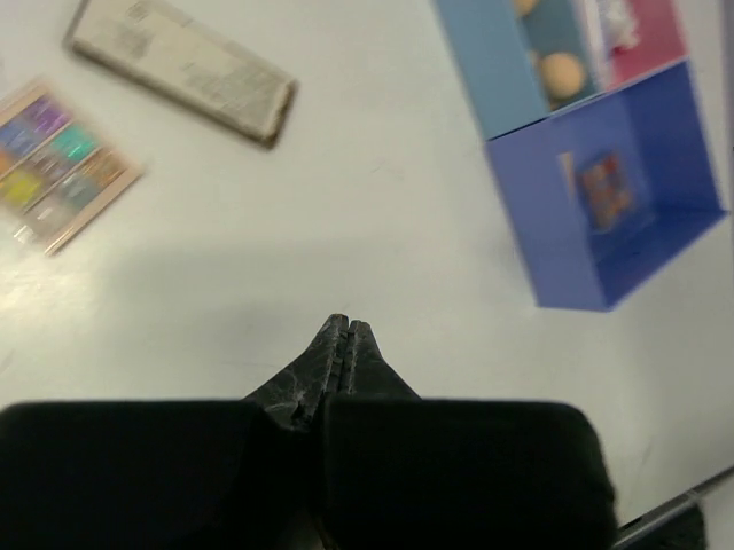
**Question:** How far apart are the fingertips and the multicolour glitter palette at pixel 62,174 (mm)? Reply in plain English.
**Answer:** 212 millimeters from the fingertips.

